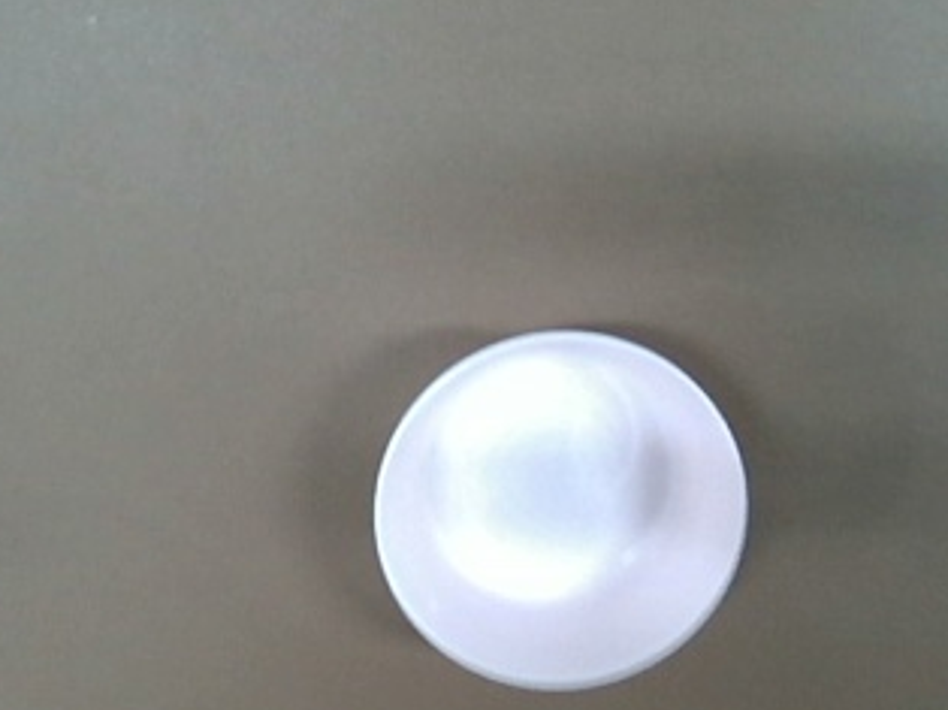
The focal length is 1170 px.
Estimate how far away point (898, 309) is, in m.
0.396
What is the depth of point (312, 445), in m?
0.406
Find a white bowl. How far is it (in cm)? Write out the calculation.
Location: (563, 481)
Opposite edges: (375, 509), (747, 509)
Apparent size = 747 - 375 = 372 px
Physical size ~ 12.2 cm
Distance from the camera = focal length * physical size / apparent size = 1170 * 12.2 / 372 = 38.4 cm
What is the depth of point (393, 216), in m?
0.386
